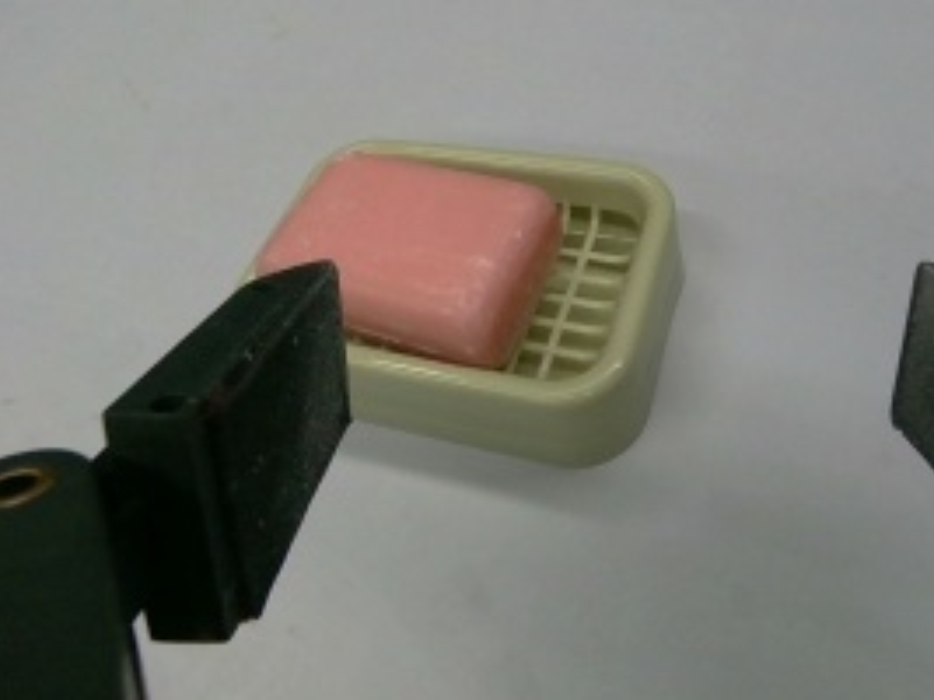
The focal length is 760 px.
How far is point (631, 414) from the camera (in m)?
0.202
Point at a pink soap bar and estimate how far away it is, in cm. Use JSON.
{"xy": [414, 257], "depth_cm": 20.3}
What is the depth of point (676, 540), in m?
0.192
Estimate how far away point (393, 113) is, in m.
0.316
